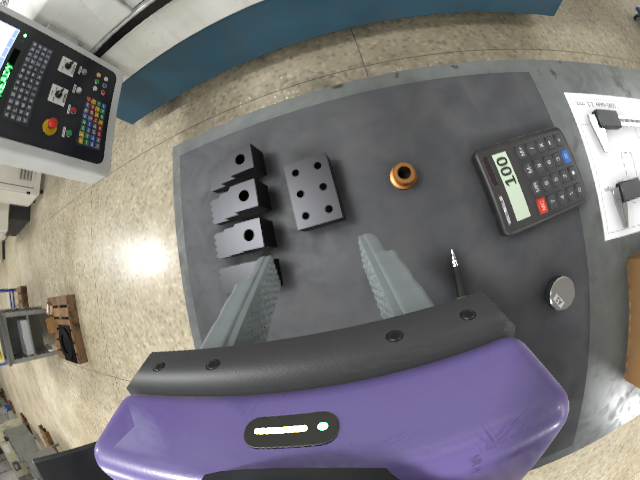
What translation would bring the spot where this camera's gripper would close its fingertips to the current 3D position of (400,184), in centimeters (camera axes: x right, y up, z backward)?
(8.7, 7.4, -9.5)

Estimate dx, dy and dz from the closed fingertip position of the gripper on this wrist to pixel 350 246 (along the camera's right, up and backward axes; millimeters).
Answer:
(35, 7, -117)

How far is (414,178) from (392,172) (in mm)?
25

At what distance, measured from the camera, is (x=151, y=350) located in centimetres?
153.2

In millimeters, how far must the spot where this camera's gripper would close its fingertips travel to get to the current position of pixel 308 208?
116

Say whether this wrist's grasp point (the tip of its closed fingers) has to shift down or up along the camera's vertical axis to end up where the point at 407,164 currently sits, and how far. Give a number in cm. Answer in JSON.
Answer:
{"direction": "up", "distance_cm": 9.4}

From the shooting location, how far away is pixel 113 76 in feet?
2.95

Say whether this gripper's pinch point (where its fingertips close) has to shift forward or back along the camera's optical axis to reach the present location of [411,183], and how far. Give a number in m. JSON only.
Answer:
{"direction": "forward", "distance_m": 0.097}

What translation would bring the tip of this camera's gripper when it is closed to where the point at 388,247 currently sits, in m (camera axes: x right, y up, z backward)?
(0.076, 0.006, -0.106)

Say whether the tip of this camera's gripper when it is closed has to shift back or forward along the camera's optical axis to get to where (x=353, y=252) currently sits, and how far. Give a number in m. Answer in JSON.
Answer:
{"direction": "forward", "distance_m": 0.116}

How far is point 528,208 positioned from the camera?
23.6 cm

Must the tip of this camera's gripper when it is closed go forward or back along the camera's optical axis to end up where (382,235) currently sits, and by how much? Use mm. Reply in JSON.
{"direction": "forward", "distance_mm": 109}

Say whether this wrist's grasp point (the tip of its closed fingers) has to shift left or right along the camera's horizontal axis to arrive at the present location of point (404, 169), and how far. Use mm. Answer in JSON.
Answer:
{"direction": "right", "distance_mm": 94}

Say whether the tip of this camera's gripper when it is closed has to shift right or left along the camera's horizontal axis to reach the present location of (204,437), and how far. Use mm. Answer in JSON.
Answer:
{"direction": "left", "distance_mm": 23}

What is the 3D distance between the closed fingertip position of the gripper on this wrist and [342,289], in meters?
0.13

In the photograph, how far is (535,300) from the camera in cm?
24.3

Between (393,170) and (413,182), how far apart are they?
27 mm

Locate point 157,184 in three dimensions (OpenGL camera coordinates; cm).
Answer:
(-106.7, 36.5, -156.1)

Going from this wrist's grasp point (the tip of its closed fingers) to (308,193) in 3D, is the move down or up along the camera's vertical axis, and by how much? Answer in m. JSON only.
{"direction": "up", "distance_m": 0.064}

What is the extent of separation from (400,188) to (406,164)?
0.090 ft
